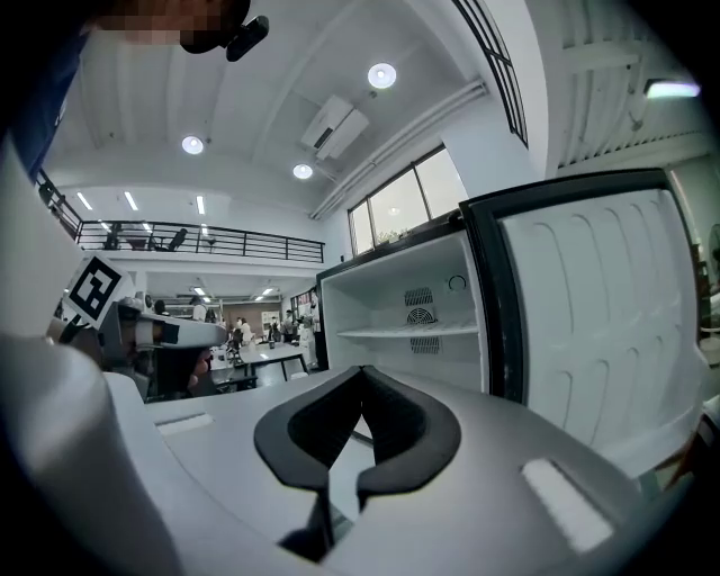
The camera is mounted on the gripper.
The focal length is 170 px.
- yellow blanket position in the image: Not visible
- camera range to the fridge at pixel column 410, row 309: 0.5 m
